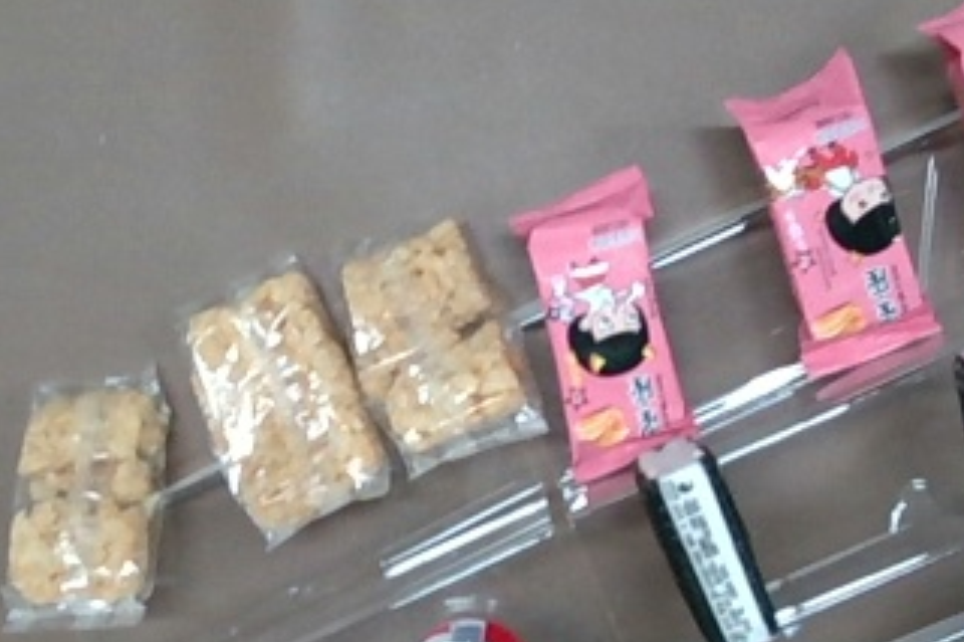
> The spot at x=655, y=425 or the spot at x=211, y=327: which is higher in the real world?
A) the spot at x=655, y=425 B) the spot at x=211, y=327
A)
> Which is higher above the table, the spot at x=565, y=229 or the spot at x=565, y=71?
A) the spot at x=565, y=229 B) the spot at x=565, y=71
A)
